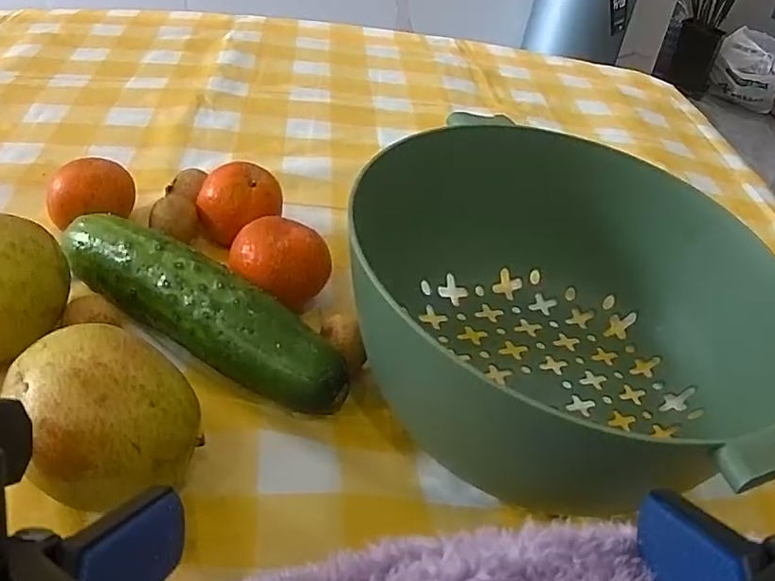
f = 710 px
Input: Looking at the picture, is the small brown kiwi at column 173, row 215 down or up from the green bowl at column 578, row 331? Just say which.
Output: up
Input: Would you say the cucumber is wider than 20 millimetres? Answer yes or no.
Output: yes
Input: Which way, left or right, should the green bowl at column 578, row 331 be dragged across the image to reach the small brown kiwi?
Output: left
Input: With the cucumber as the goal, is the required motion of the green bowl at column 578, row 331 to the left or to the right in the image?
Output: left
